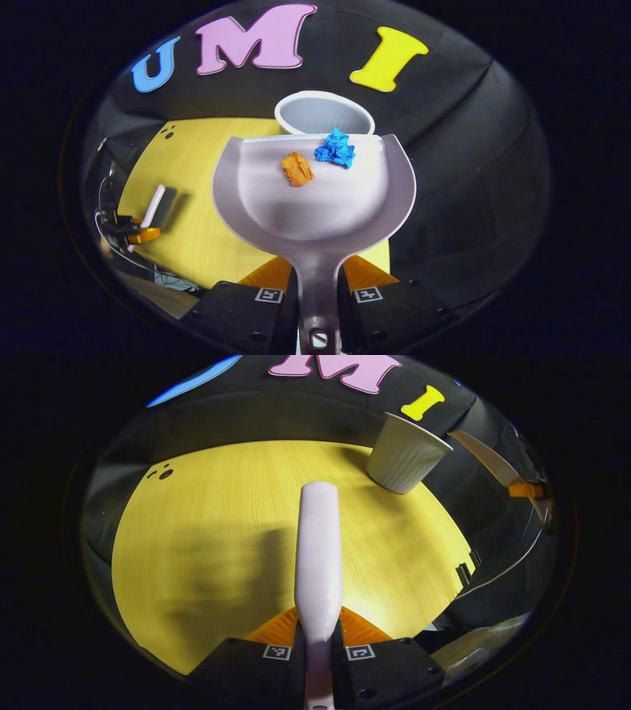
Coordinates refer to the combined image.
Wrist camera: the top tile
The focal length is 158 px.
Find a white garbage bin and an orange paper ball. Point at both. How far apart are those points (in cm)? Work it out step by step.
White garbage bin: at (323, 113), depth ~ 42.4 cm
Orange paper ball: at (297, 169), depth ~ 17.7 cm
Gap across the image ~ 21.3 cm
Depth gap = 42.4 - 17.7 = 24.7 cm
Total distance = sqrt(gap across the image**2 + depth gap**2) = sqrt(21.3**2 + 24.7**2) = 32.6 cm
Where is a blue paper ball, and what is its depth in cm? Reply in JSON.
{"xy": [336, 149], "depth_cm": 17.6}
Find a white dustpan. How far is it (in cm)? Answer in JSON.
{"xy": [315, 206], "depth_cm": 16.7}
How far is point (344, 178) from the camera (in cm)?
17.8
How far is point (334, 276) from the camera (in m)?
0.093
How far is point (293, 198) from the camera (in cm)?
17.1
